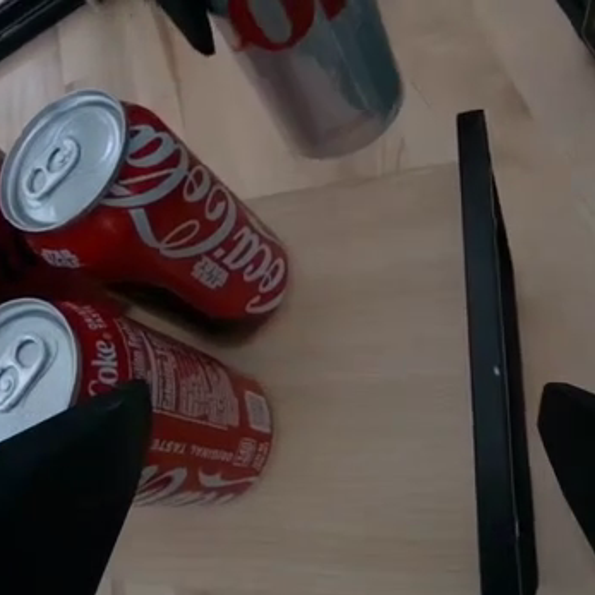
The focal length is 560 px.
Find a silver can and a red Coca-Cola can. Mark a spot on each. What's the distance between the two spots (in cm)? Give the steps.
Silver can: pixel (309, 43), depth ~ 21.2 cm
Red Coca-Cola can: pixel (47, 352), depth ~ 15.6 cm
Difference in the image plane ~ 13.7 cm
Depth difference = 21.2 - 15.6 = 5.6 cm
Distance = sqrt(difference in the image plane**2 + depth difference**2) = sqrt(13.7**2 + 5.6**2) = 14.8 cm
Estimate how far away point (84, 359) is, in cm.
15.3
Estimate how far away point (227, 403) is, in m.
0.209
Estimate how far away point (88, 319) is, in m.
0.161
